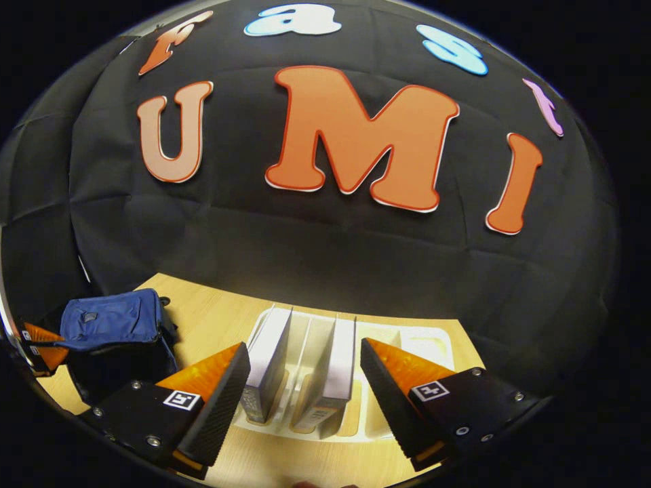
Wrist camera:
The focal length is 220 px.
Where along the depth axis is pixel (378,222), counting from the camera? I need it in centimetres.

45.6 centimetres

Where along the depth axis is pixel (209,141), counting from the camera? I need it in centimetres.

37.3 centimetres

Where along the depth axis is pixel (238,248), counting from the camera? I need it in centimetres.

53.0 centimetres

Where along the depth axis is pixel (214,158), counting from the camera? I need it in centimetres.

39.7 centimetres

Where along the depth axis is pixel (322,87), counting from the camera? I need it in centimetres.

30.3 centimetres

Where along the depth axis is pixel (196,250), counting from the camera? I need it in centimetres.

54.8 centimetres

